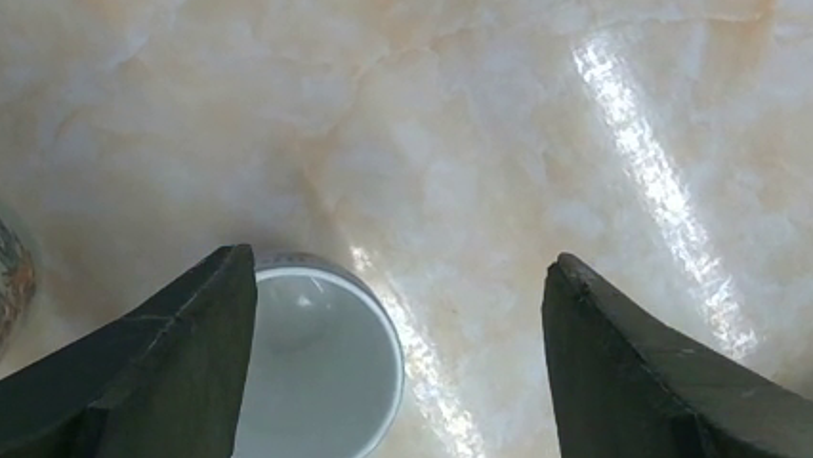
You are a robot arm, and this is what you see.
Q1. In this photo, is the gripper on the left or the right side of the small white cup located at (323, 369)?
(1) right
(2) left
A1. 1

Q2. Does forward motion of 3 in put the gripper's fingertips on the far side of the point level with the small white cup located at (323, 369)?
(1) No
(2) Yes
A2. 2

